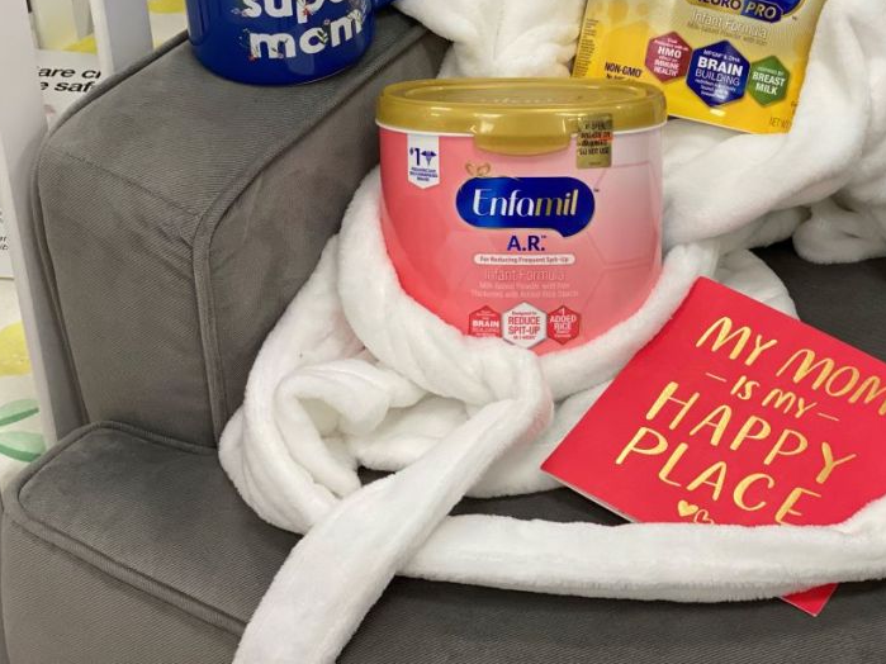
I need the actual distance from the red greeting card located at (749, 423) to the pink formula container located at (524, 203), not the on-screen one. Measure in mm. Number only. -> 162
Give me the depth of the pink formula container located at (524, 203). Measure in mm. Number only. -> 982
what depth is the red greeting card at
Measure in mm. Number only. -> 987
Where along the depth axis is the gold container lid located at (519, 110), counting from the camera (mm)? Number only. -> 972
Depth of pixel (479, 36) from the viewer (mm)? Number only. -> 1107
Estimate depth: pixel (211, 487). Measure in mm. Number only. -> 965
